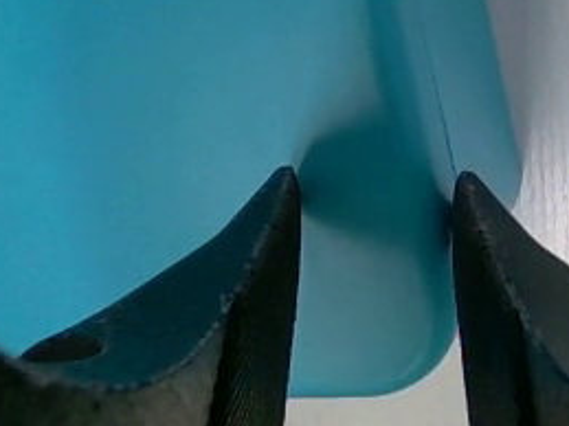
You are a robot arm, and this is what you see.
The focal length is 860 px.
Query: How much distance lies between point 554,170 and point 220,117, point to point in centimeters?
Result: Close to 8.7 cm.
Query: Point 414,240 — depth in centimeters?
Result: Depth: 14.6 cm.
Query: Which one is closer up, point 152,29 or point 222,255?
Result: Going with point 222,255.
Query: Find out if point 372,277 is farther than 7 cm from the camera
Yes or no?
Result: yes
Query: What distance separates point 554,170 from the camera in centimeters?
Result: I'd estimate 19.7 cm.
